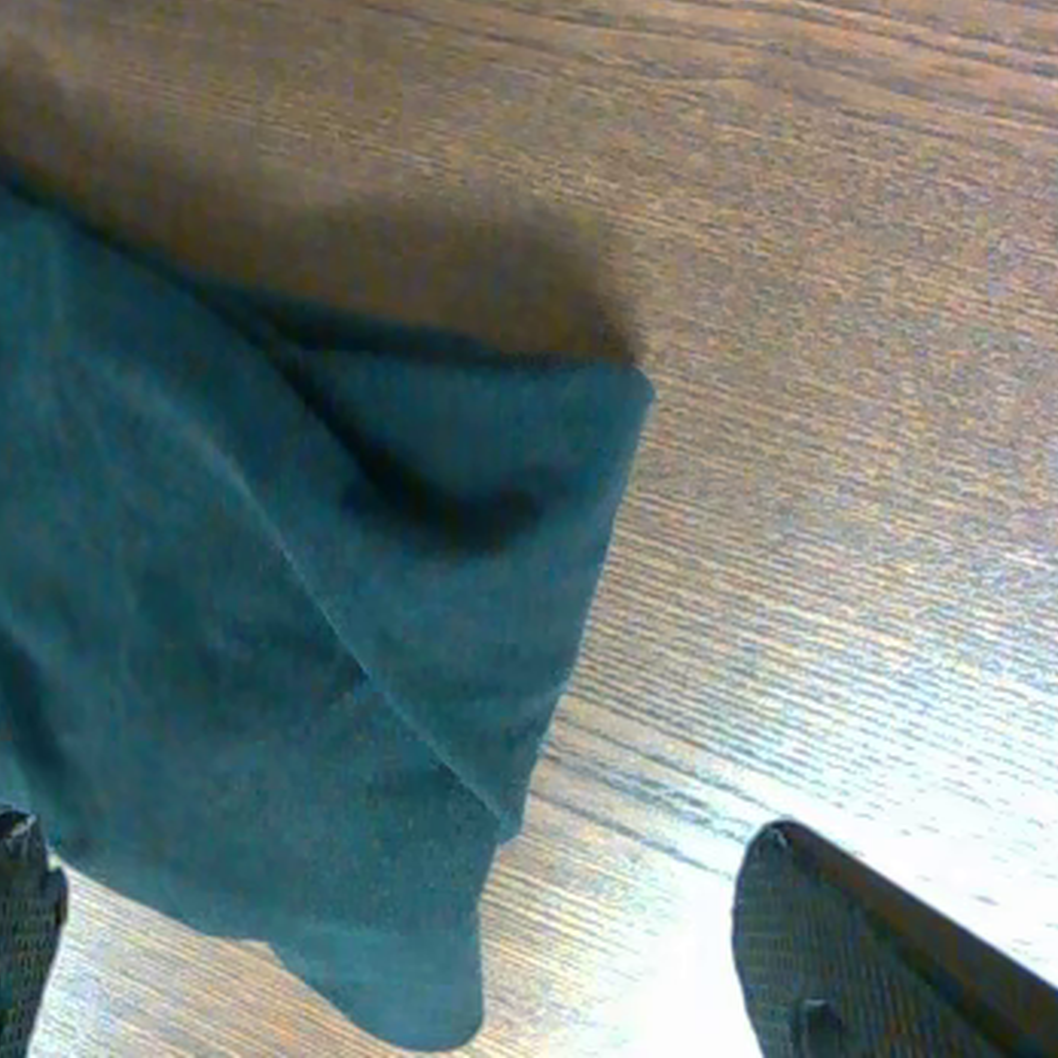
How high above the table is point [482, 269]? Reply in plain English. Relative to the table, the height of point [482, 269] is 0.0 inches.
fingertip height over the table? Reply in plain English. The tool tip's height over the table is 5.5 inches.
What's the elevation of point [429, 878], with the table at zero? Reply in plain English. Point [429, 878] is 0.6 inches above the table.
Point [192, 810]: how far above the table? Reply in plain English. Point [192, 810] is 0.7 inches above the table.
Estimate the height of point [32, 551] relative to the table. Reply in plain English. Measured up from the table, point [32, 551] is at 0.7 inches.
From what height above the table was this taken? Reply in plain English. The camera is 8.8 inches above the table.
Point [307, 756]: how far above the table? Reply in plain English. Measured up from the table, point [307, 756] is at 0.6 inches.
